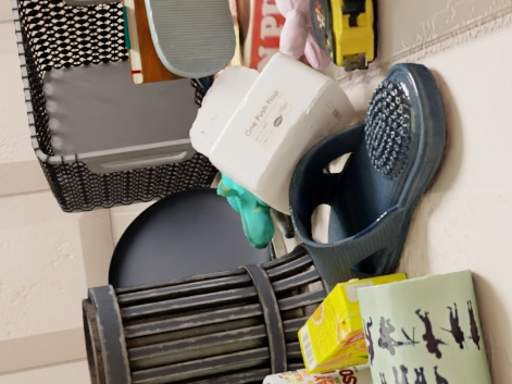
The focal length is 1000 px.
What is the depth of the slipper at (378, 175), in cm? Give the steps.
Opposite edges: (422, 64), (327, 288)
Actual size across the view ≈ 18.2 cm
Size in the image = sqrt((422 - 327)^2 + (288 - 64)^2) = 243 px
Depth = focal length * actual size / size in the image = 1000 * 18.2 / 243 = 74.9 cm
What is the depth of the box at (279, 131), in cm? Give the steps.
Opposite edges: (310, 67), (228, 178)
Actual size across the view ≈ 11.3 cm
Size in the image = sqrt((310 - 228)^2 + (178 - 67)^2) = 138 px
Depth = focal length * actual size / size in the image = 1000 * 11.3 / 138 = 81.9 cm
